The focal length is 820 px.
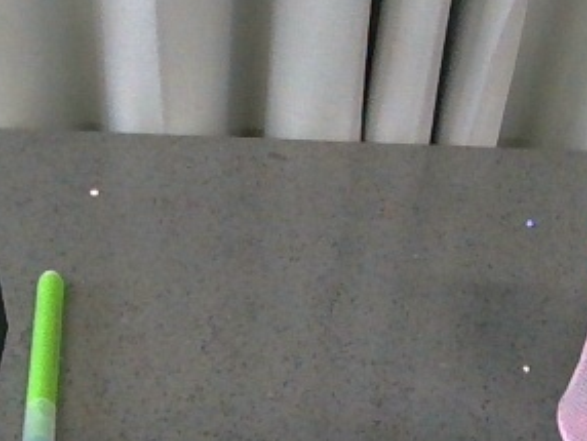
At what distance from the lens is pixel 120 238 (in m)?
0.550

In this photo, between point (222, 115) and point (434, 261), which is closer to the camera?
point (434, 261)

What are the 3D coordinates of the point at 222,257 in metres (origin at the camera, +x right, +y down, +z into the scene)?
(-0.047, 0.023, 0.542)

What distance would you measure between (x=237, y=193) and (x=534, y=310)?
22.0 centimetres

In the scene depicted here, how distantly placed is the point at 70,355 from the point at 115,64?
26.5 centimetres

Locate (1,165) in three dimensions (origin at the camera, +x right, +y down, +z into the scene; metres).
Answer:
(-0.222, -0.042, 0.610)

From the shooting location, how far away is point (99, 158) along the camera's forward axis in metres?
0.626

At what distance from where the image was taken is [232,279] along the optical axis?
1.720 ft

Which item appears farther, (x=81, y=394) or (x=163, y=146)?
(x=163, y=146)

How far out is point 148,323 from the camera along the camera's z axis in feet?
1.600

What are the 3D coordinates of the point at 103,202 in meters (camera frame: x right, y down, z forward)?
(-0.136, -0.014, 0.581)

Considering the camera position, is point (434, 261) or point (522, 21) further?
point (522, 21)

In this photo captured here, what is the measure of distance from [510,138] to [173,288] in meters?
0.347

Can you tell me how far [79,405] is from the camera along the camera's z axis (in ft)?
1.428

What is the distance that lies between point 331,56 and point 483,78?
0.394 feet

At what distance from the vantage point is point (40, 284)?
0.489 meters

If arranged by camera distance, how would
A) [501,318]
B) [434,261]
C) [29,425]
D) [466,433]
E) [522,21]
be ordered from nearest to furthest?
[29,425] < [466,433] < [501,318] < [434,261] < [522,21]

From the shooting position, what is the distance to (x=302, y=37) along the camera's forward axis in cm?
61.6

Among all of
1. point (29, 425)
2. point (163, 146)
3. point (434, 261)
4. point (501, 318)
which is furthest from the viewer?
point (163, 146)

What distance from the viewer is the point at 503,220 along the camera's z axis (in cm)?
60.2

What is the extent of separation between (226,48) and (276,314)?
23.6 cm

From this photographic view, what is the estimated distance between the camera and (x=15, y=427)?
42.0 cm

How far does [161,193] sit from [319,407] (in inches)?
8.59
